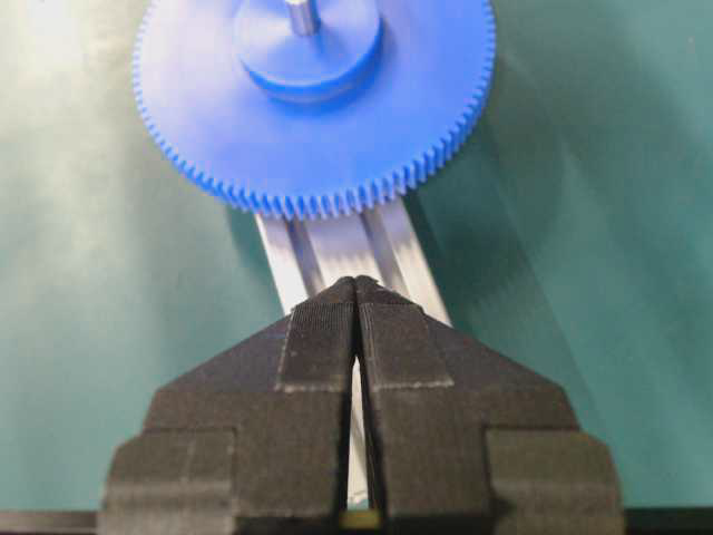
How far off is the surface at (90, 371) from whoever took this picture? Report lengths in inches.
12.1
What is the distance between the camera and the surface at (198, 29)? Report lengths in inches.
11.9
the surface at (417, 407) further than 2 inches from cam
Yes.
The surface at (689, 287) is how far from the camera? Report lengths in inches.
11.5
